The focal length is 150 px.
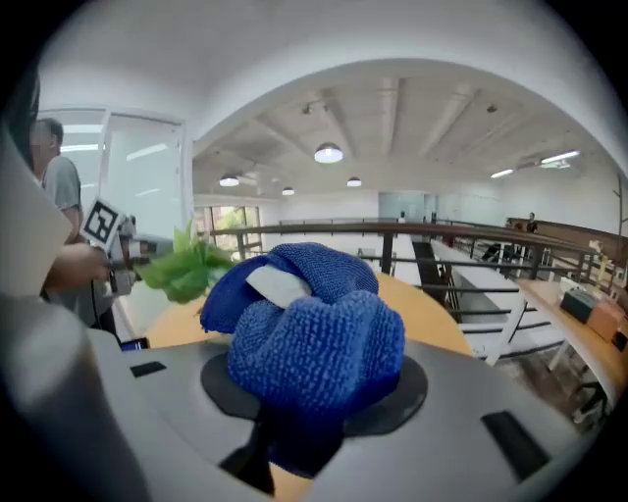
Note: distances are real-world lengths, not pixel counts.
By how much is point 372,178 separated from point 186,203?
619.8 cm

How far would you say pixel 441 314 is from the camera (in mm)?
369

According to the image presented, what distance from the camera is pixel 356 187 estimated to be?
5.906m

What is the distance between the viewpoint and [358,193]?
19.545 ft

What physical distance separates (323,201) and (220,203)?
4.247 m

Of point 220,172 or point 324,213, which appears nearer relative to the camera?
point 220,172

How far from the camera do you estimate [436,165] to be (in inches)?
173.17

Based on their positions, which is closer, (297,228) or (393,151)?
(297,228)

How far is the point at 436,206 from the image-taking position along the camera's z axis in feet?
17.154

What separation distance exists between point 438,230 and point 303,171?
22.288 feet

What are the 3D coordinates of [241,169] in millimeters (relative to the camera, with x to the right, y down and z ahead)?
(-2771, -3111, 4812)

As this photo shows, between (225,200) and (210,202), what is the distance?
553mm

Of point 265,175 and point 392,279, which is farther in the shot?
point 265,175

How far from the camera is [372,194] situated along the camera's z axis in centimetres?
578.7

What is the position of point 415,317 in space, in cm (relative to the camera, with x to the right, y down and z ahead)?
(30.6, 20.1, 38.5)

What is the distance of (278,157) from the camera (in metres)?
4.731

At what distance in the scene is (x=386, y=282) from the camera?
632mm
